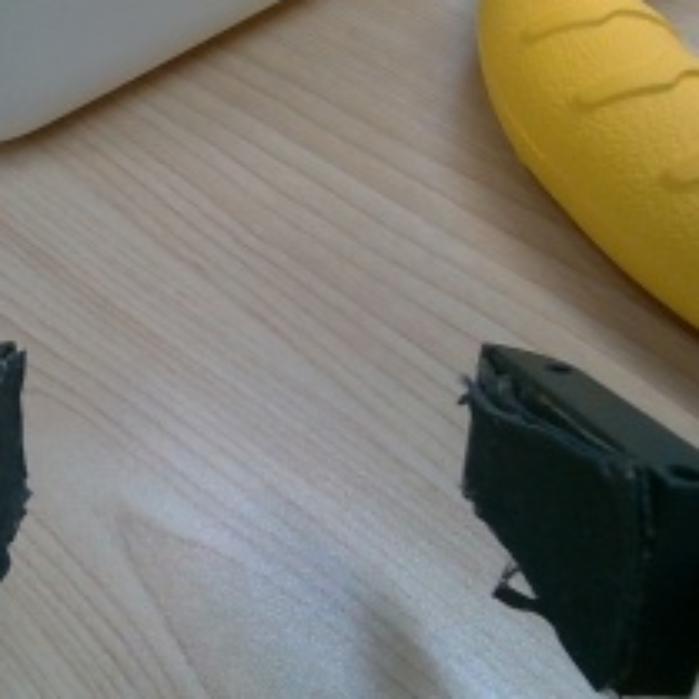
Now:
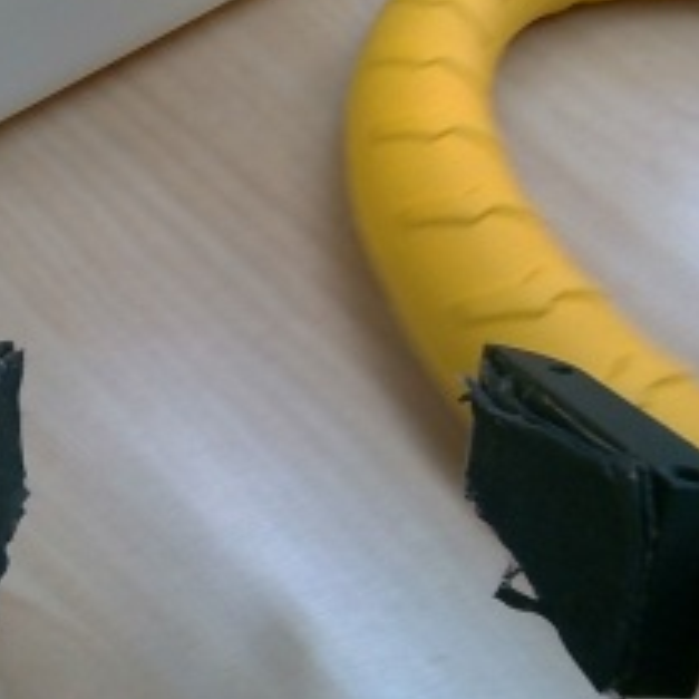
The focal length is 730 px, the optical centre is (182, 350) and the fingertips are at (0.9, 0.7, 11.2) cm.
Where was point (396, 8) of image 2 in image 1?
out of view
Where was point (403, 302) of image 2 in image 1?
[573, 213]
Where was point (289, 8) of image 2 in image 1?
out of view
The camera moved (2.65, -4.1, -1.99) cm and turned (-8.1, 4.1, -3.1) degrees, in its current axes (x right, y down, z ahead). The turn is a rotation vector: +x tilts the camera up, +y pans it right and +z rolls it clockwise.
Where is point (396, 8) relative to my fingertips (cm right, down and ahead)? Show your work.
Same point in image 1: out of view, so can't triangulate
Depth by eye ≈ 21.1 cm
Right of the camera = (x - centre x) · depth / focal length = (396 - 182) · 21.1 / 730 = 6.2 cm
Down from the camera = (y - centre y) · depth / focal length = (8 - 350) · 21.1 / 730 = -9.9 cm
Offset = (right, down, depth) - fingertips = (6.2, -9.9, 21.1) - (0.9, 0.7, 11.2) = (5.3, -10.6, 9.9) cm
Is that point where the fingertips would close? no
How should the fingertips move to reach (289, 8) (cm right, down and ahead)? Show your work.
Same point in image 1: out of view, so can't triangulate
Depth by eye ≈ 26.7 cm
Right of the camera = (x - centre x) · depth / focal length = (289 - 182) · 26.7 / 730 = 3.9 cm
Down from the camera = (y - centre y) · depth / focal length = (8 - 350) · 26.7 / 730 = -12.5 cm
Offset = (right, down, depth) - fingertips = (3.9, -12.5, 26.7) - (0.9, 0.7, 11.2) = (3.0, -13.2, 15.5) cm
Is that point where the fingertips would close? no
